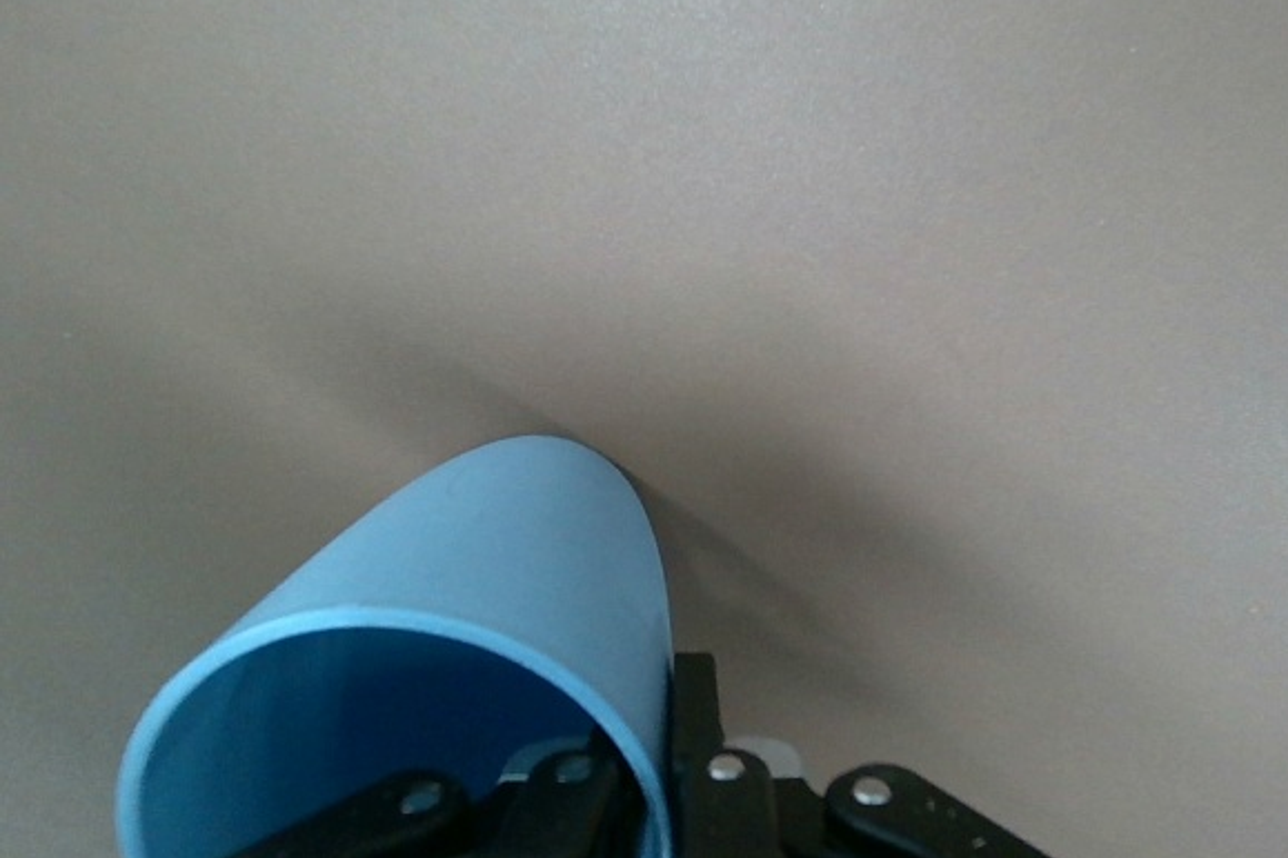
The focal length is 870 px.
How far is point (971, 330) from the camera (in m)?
0.218
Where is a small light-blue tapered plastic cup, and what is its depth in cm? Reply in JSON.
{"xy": [481, 623], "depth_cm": 11.9}
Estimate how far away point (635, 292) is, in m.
0.215
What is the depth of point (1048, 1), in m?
0.202
